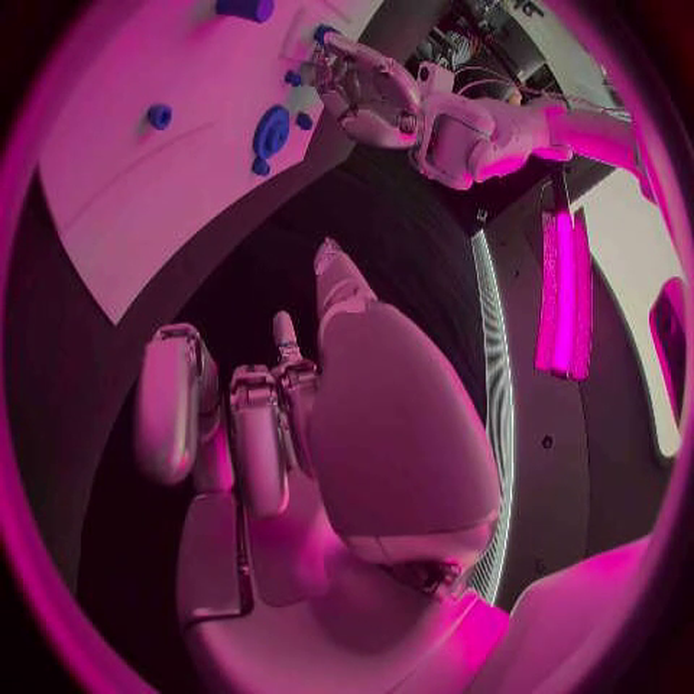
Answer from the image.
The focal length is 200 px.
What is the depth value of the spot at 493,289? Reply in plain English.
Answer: 171 centimetres or so.
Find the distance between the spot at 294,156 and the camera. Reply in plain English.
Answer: Its depth is about 30 centimetres.
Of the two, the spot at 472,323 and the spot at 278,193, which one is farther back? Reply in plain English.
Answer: My answer is the spot at 472,323.
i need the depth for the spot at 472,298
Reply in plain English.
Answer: I'd say 171 centimetres.
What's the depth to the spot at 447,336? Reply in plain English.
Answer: Somewhere near 125 centimetres.
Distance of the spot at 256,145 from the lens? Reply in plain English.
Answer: About 18 centimetres from the camera.
